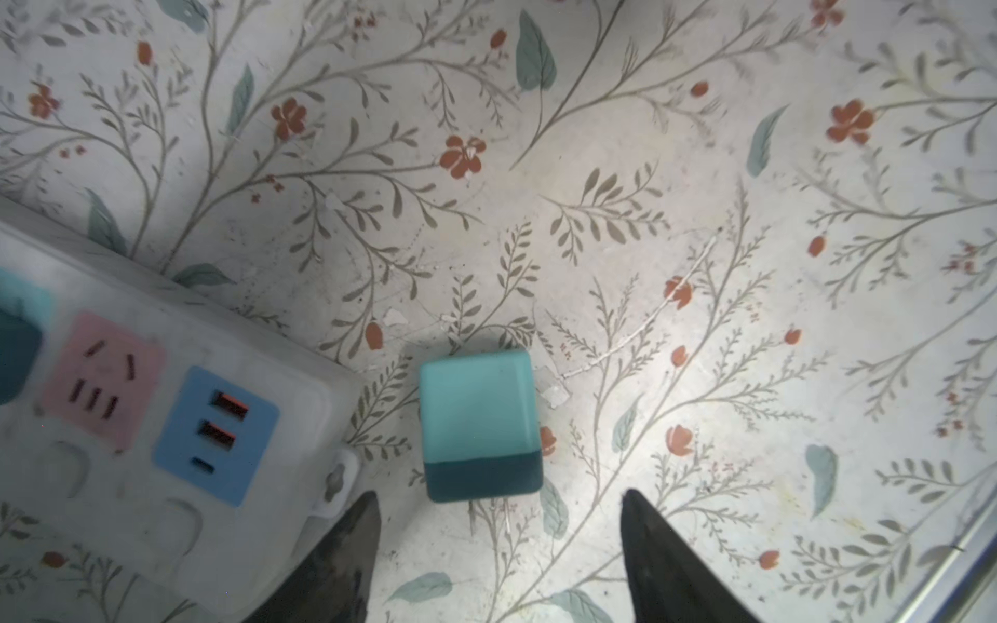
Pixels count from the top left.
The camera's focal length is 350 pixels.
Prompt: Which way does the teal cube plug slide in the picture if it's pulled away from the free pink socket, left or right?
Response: Right

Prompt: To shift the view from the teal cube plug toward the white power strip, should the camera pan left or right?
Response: Left

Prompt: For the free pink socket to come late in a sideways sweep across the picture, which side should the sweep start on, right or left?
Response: Right

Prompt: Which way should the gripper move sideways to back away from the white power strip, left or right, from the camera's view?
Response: Right

